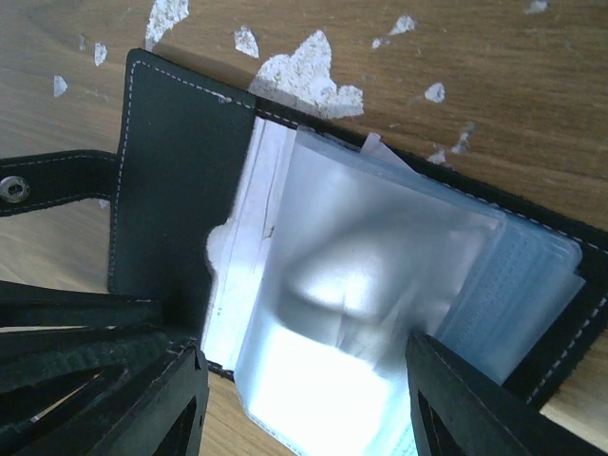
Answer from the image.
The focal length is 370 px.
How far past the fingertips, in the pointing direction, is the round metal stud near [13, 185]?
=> About 4.9 cm.
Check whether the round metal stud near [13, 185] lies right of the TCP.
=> Nope.
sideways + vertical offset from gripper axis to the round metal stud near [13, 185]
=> Left 10.1 cm and up 2.9 cm.
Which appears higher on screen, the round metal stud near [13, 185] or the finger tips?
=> The round metal stud near [13, 185].
